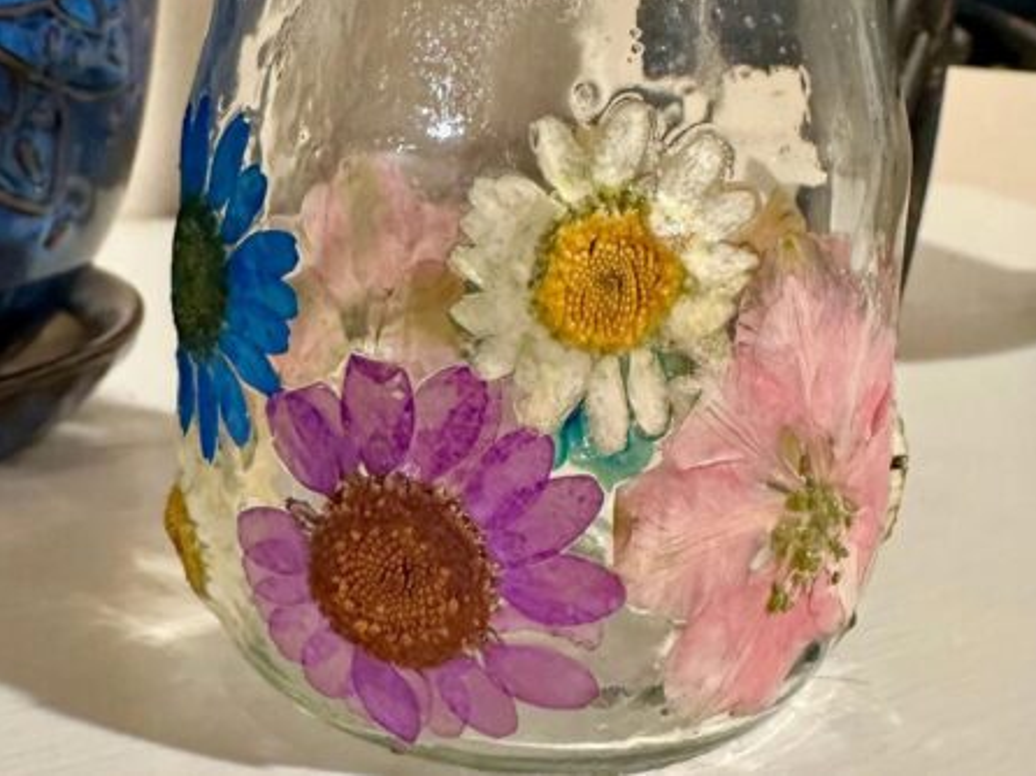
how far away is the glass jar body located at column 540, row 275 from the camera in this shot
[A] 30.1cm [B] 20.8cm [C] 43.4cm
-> [B] 20.8cm
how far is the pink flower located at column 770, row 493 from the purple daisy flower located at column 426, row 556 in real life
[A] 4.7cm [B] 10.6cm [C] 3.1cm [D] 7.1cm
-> [C] 3.1cm
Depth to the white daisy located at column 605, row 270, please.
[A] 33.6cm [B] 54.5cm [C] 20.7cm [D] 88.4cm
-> [C] 20.7cm
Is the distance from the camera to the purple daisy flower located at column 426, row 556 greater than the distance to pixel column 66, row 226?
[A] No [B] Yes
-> [A] No
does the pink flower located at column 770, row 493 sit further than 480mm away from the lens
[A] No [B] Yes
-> [A] No
